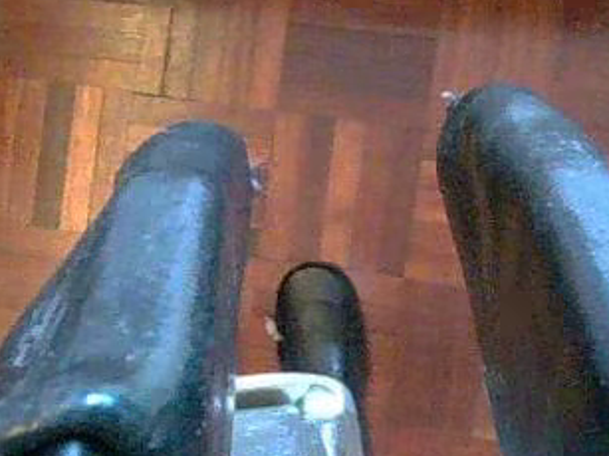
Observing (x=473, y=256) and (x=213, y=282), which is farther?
(x=473, y=256)

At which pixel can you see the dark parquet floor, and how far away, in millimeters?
(4, 52), 705 millimeters

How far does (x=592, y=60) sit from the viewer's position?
662 millimetres

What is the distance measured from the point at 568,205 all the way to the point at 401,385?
2.091 feet

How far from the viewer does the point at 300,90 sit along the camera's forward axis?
0.685 meters

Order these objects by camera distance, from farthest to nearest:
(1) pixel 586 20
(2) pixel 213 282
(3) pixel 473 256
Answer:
(1) pixel 586 20, (3) pixel 473 256, (2) pixel 213 282

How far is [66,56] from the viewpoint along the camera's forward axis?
70.1cm

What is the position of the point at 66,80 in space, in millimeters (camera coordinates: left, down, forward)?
(208, -129, 702)

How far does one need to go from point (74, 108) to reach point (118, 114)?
39mm

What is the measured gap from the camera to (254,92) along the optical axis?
68.9cm

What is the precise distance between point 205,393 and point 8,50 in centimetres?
71.0

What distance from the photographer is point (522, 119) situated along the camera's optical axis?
8.0 cm

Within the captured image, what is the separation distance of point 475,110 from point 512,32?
2.026 feet

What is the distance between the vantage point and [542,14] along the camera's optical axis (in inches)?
26.08

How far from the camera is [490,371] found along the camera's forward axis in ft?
0.279

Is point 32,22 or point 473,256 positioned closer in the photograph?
point 473,256

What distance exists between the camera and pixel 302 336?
627mm

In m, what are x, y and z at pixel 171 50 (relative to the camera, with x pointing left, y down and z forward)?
(0.115, -0.153, 0.693)
